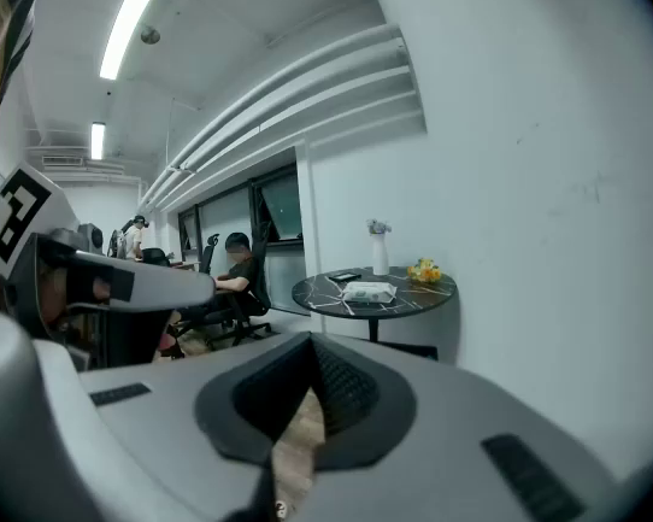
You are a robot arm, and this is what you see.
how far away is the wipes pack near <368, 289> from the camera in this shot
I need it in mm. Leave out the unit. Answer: 651
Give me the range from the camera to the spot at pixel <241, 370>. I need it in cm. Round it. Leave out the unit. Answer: 6
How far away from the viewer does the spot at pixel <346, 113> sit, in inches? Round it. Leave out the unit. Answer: 47
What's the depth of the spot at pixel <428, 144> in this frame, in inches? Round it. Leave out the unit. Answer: 40
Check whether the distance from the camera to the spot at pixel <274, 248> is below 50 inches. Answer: No
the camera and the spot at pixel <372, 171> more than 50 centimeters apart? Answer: Yes
